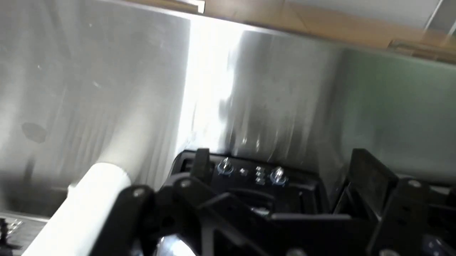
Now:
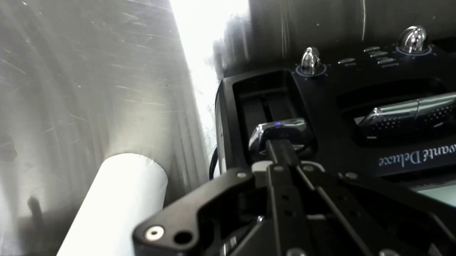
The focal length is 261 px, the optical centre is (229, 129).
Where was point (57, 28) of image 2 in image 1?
[103, 94]
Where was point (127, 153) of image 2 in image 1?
[112, 164]
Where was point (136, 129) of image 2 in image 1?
[123, 154]
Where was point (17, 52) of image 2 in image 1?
[75, 95]
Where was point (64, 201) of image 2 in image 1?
[58, 175]
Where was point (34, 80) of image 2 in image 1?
[77, 110]
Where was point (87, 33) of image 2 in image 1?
[118, 102]
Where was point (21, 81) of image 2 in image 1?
[69, 108]
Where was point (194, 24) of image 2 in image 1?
[177, 119]
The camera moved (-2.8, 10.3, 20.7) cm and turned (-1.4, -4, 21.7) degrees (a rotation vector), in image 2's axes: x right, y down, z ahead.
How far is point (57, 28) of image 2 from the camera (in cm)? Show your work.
Same point in image 1: (103, 94)
Lens distortion: small
With the camera's turn undone = (103, 94) rotated by (1.4, 4, -21.7) degrees = (119, 133)
Shift in y = 133 - 28 = 105 px
Pixels from centre = 133 - 129 = 4 px
Depth = (focal length * move down - pixels from centre * move ahead) / shift = (261 * 10.3 - 4 * 20.7) / 105 = (2688.3 - 82.8) / 105 = 2605.5 / 105 = 24.8 cm
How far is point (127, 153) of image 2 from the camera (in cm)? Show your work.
Same point in image 1: (112, 164)
Lens distortion: small
With the camera's turn undone = (112, 164) rotated by (1.4, 4, -21.7) degrees = (153, 193)
Shift in y = 193 - 153 = 40 px
Pixels from centre = 193 - 129 = 64 px
Depth = (focal length * move down - pixels from centre * move ahead) / shift = (261 * 10.3 - 64 * 20.7) / 40 = (2688.3 - 1324.8) / 40 = 1363.5 / 40 = 34.1 cm
